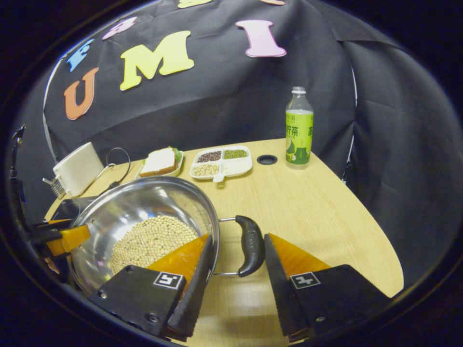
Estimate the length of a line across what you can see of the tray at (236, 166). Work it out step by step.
True span ≈ 16.9 cm
Opposite edges: (190, 169), (251, 159)
Apparent span = √((251 - 190)² + (169 - 159)²) = 62 px
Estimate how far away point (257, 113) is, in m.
0.61
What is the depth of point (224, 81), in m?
0.52
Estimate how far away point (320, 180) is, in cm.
30.5
